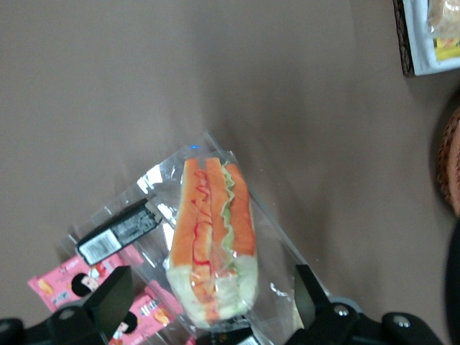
Question: How far do I shift left or right to line up with the sandwich near [212, 241]? Use a full sentence.
Answer: The lateral offset of the sandwich near [212, 241] from the gripper fingertips is 0.2cm to the left.

Question: camera image wise should i go up or down to be aiming at the sandwich near [212, 241]
Use a full sentence.
Answer: For the jaws to point directly at the sandwich near [212, 241], the camera frame direction is up.

Question: Camera distance of the sandwich near [212, 241]? Use a full sentence.
Answer: The sandwich near [212, 241] lies at roughly 15.5cm from the camera.

